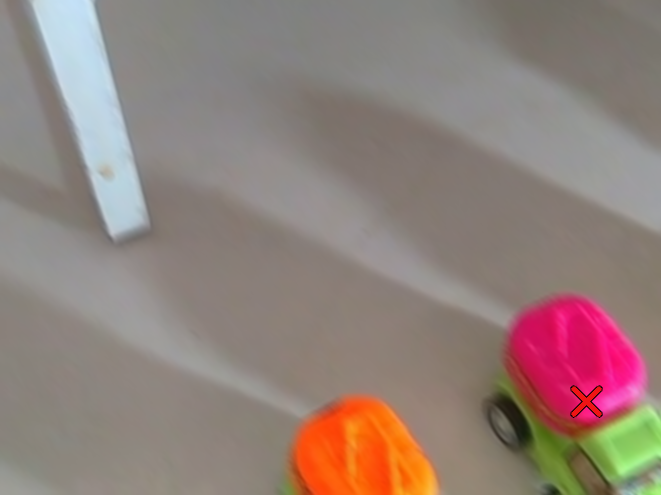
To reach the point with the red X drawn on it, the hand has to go right.
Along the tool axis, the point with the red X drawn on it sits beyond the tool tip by 7 centimeters.
